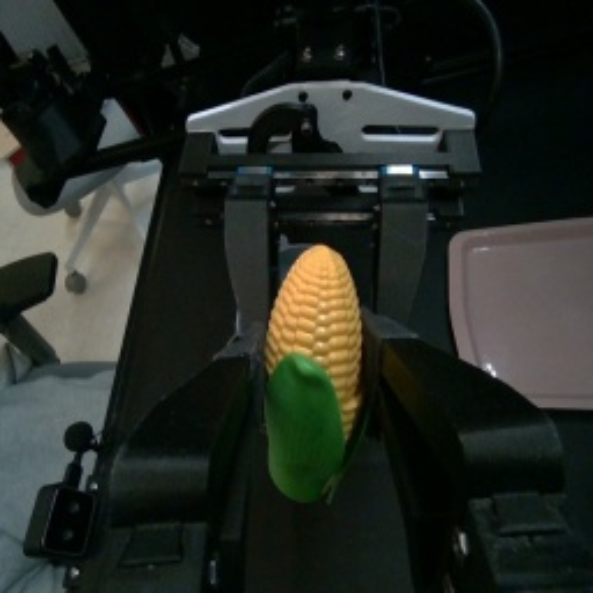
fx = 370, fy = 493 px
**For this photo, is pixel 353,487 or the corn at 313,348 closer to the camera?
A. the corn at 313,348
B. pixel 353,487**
A. the corn at 313,348

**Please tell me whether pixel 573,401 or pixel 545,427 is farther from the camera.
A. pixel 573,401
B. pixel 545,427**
A. pixel 573,401

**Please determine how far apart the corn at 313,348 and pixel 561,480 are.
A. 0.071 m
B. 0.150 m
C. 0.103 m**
A. 0.071 m

